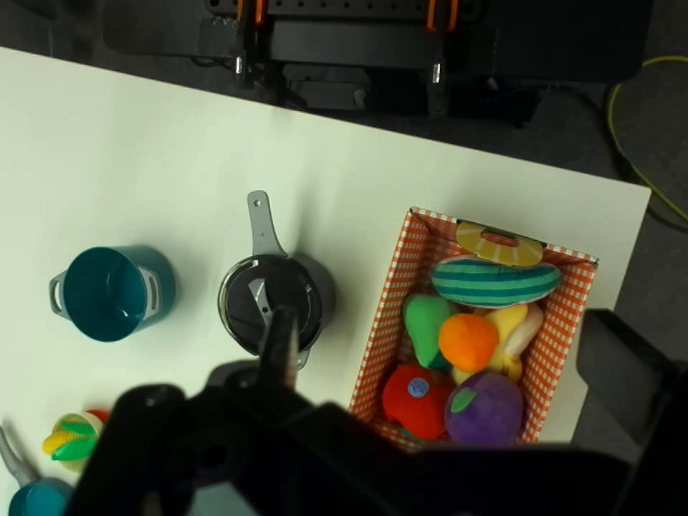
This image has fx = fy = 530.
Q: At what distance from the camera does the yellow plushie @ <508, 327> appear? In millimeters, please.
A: 527 millimeters
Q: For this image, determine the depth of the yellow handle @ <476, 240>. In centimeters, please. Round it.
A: 48 centimeters
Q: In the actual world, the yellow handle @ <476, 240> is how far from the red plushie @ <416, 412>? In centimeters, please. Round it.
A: 20 centimeters
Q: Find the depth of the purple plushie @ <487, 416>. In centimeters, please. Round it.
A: 49 centimeters
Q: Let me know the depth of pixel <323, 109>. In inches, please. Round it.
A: 57 inches
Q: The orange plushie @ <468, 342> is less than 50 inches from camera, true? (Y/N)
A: Y
